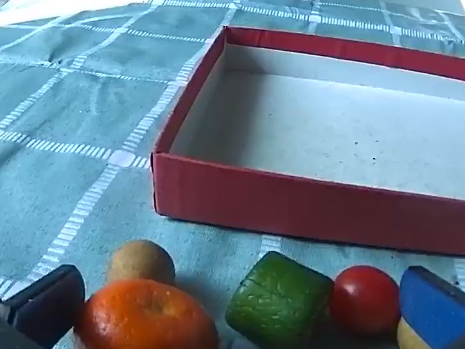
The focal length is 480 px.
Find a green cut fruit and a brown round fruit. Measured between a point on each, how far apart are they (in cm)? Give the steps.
Green cut fruit: at (278, 309), depth ≈ 14.7 cm
Brown round fruit: at (140, 261), depth ≈ 16.2 cm
Offset in the image plane ≈ 4.9 cm
Depth offset = 16.2 - 14.7 = 1.5 cm
Straight-line distance = √(offset in the image plane² + depth offset²) = √(4.9² + 1.5²) = 5.1 cm
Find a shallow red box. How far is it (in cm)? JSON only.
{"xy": [416, 219], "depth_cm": 19.0}
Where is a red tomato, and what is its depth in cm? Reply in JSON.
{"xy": [363, 299], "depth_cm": 15.9}
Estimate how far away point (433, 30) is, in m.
0.529
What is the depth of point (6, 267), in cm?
17.9
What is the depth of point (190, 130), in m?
0.264
